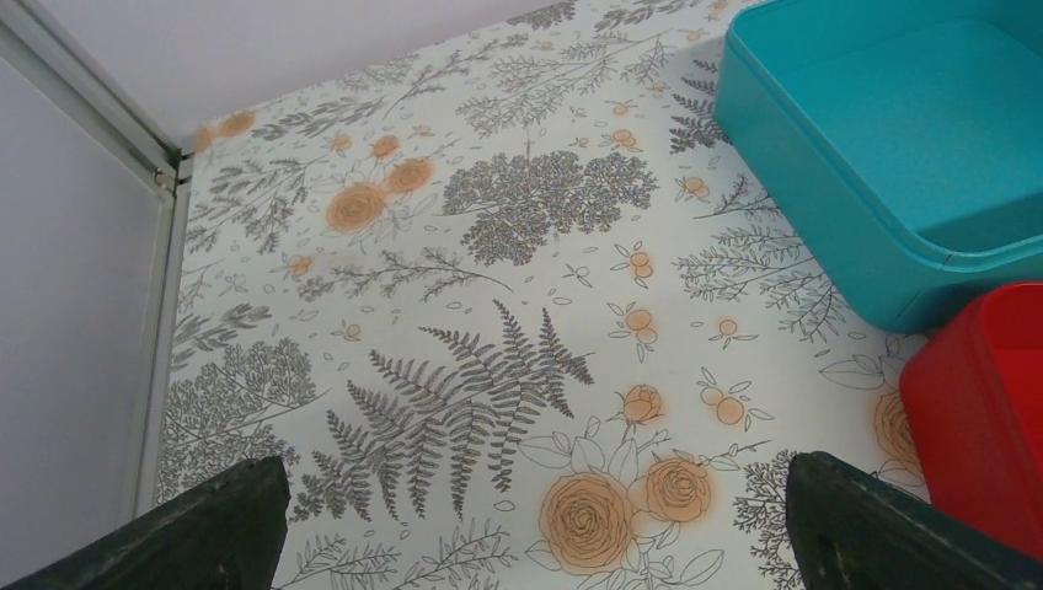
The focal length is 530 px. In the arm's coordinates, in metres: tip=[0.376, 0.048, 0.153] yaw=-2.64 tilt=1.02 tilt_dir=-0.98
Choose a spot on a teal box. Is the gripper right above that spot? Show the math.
Teal box: at (878, 113)
Where the gripper would land: (593, 572)
Error right in the image ~ 0.185 m
Error up in the image ~ 0.233 m
Image right, in the arm's axes = (cos(yaw), sin(yaw)) = (cos(-2.64), sin(-2.64)) = (-0.877, -0.481)
Image up, in the arm's axes = (-sin(yaw), cos(yaw)) = (0.481, -0.877)
Move = error right * image right + error up * image up = 0.185 * (-0.877, -0.481) + 0.233 * (0.481, -0.877) = (-0.050, -0.293) m
New position = tip + move = (0.376, 0.048) + (-0.050, -0.293) = (0.326, -0.245) m
Distance to move = sqrt((-0.050)**2 + (-0.293)**2) = 0.297 m
Lined up (within 0.02 m)? 0.297 >= 0.02, so no
